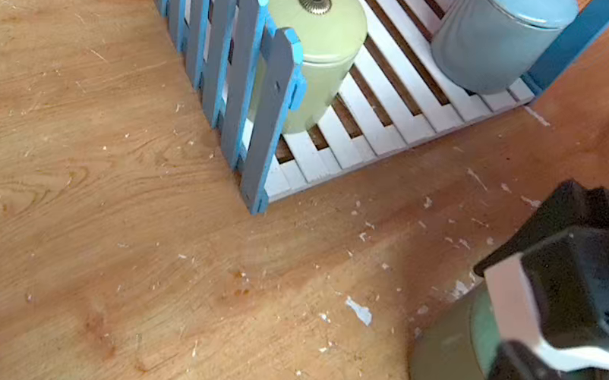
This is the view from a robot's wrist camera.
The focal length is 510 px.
Judging by eye, the surface at (1,373) is 28.8 centimeters from the camera.
As for the surface at (407,273) and the surface at (108,322), the farther away is the surface at (407,273).
The distance between the lens and the surface at (23,15) is 38.4 centimeters.
